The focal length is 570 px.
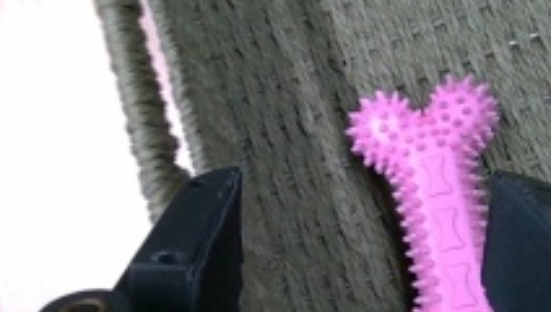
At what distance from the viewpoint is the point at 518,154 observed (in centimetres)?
22.8

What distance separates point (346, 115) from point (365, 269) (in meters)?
0.07

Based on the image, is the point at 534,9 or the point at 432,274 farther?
the point at 534,9

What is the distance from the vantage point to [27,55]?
0.30 meters

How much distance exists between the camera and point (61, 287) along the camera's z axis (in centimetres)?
26.9

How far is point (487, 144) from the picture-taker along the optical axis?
23.2cm

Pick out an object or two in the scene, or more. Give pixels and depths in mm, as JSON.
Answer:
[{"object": "bone", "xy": [440, 235], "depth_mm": 199}]

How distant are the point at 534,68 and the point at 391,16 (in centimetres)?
6.6

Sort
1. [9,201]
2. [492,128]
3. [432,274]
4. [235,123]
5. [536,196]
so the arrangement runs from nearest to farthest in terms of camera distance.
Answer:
1. [536,196]
2. [432,274]
3. [492,128]
4. [235,123]
5. [9,201]

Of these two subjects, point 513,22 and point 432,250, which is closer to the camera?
point 432,250

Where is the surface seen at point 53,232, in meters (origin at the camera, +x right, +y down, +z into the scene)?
(-0.106, 0.037, 0.276)

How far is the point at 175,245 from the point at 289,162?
0.568 feet

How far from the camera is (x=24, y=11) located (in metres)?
0.31

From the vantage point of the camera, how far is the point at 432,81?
9.55 inches

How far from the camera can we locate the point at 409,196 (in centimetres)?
20.8

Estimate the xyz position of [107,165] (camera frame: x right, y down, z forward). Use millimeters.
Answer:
(-80, 5, 277)

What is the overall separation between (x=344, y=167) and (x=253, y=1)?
9.2 cm

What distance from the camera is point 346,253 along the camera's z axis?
0.773 ft
